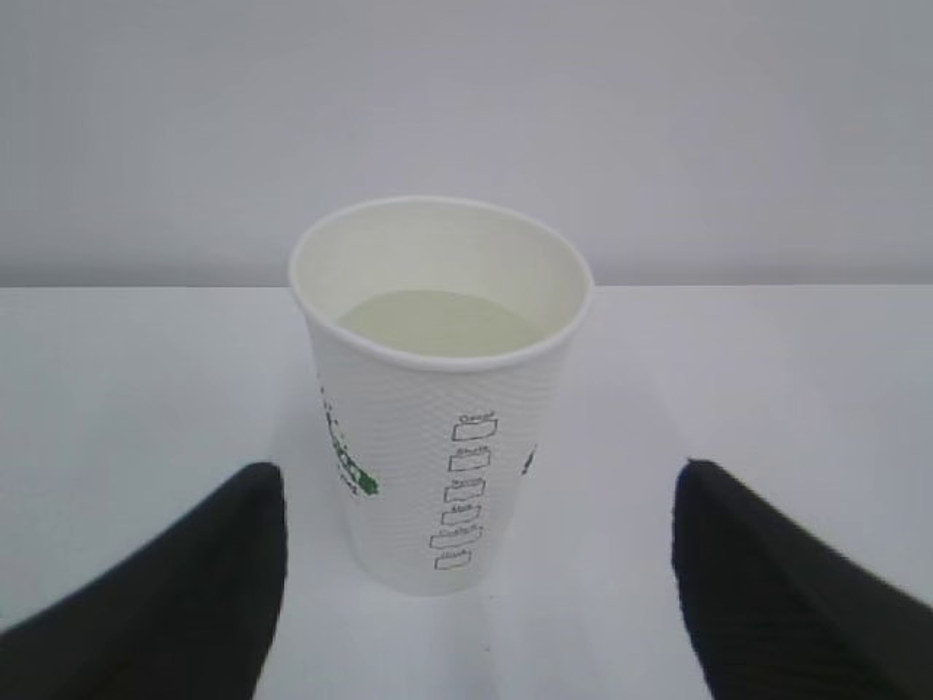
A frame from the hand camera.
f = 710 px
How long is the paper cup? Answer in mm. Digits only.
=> 117
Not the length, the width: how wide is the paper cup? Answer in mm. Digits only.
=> 69
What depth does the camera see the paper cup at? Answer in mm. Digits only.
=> 177
